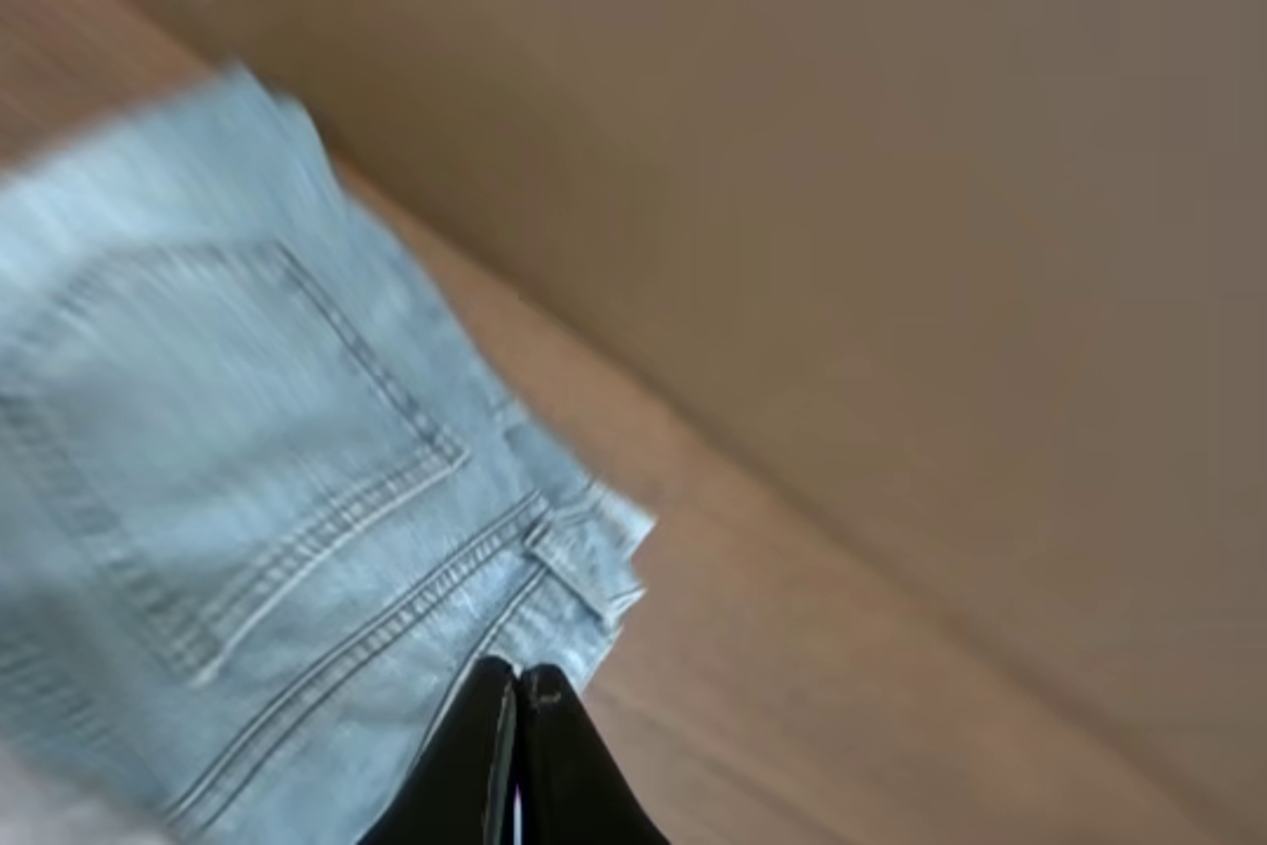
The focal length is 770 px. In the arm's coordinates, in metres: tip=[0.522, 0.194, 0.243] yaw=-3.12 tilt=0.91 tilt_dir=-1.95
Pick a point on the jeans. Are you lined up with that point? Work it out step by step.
Jeans: pixel (554, 545)
Where the gripper would land, going straight down: (270, 699)
Gap right in the picture ≈ 0.105 m
Gap up in the picture ≈ 0.061 m
Picture right, in the arm's axes = (cos(yaw), sin(yaw)) = (cos(-3.12), sin(-3.12)) = (-1.000, -0.022)
Picture up, in the arm's axes = (-sin(yaw), cos(yaw)) = (0.022, -1.000)
Move = gap right × picture right + gap up × picture up = 0.105 × (-1.000, -0.022) + 0.061 × (0.022, -1.000) = (-0.104, -0.063) m
Goal = tip + move = (0.522, 0.194) + (-0.104, -0.063) = (0.418, 0.131) m
Distance to move = √((-0.104)² + (-0.063)²) = 0.122 m
Lined up (within 0.02 m)? 0.122 ≥ 0.02, so no
